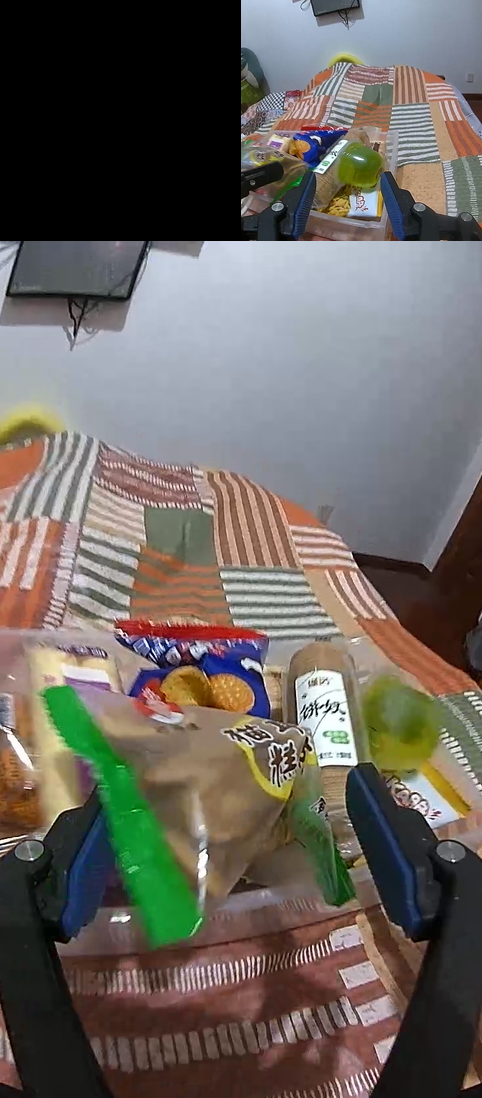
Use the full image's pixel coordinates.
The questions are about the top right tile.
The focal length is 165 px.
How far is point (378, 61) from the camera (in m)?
1.374
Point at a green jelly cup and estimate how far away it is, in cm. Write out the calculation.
Location: (360, 167)
Edge pixels: (350, 185), (367, 146)
Size in pixels = sqrt((367 - 350)**2 + (185 - 146)**2) = 43 px
Physical size ~ 4.5 cm
Depth = focal length * physical size / size in pixels = 165 * 4.5 / 43 = 17.3 cm
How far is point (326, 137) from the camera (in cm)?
24.2
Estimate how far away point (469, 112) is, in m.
0.444
